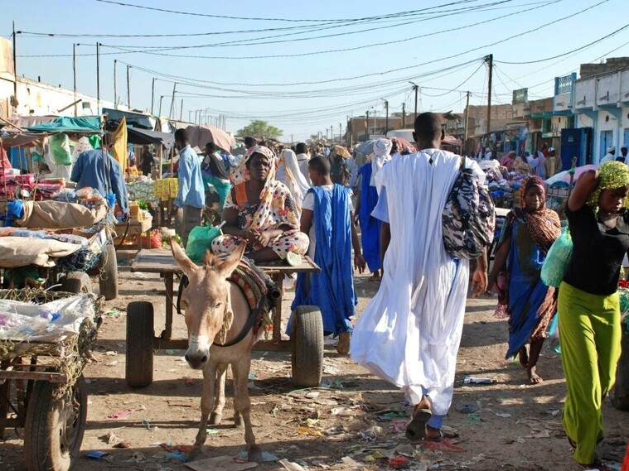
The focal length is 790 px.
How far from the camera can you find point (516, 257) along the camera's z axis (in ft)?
23.9

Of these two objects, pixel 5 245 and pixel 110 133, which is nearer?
pixel 5 245

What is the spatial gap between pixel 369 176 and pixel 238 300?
23.0 ft

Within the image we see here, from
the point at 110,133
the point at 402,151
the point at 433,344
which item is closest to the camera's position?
the point at 433,344

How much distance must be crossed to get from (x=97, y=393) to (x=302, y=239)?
7.10 ft

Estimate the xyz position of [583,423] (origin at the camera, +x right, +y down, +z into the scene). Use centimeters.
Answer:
(167, 117, 489)

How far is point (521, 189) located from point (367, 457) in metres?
3.14

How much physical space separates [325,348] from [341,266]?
3.02 feet

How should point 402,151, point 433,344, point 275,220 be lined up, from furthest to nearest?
point 402,151 → point 275,220 → point 433,344

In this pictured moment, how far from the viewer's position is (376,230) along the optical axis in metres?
11.2

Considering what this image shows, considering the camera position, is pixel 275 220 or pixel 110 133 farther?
pixel 110 133

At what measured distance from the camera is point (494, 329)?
9602mm

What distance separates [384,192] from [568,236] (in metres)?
1.46

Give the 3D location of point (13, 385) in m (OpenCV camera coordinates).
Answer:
(-2.59, 1.29, 6.77)

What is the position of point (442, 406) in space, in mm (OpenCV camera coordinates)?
(876, 1170, 5382)

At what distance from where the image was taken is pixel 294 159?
1216 centimetres

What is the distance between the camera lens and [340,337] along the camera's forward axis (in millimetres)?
8337

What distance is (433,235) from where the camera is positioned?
213 inches

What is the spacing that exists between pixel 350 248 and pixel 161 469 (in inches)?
152

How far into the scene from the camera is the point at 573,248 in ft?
16.9

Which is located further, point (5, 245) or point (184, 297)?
point (5, 245)

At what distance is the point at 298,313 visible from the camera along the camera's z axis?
21.8 ft

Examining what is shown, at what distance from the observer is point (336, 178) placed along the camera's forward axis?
21.2 meters
